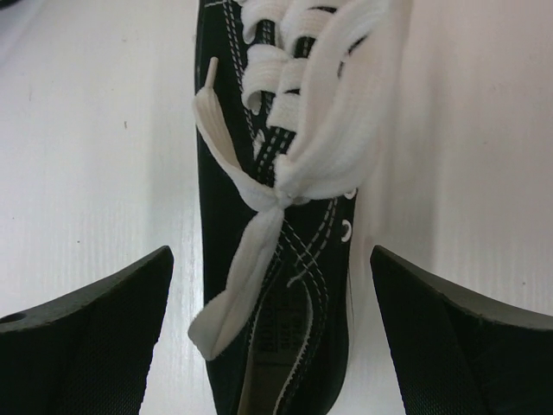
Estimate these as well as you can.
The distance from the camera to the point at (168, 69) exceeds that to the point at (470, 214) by 3 centimetres.
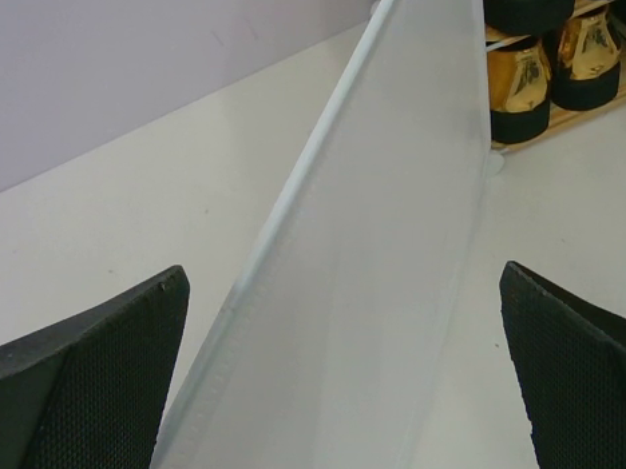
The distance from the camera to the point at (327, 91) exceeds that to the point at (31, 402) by 60 centimetres.
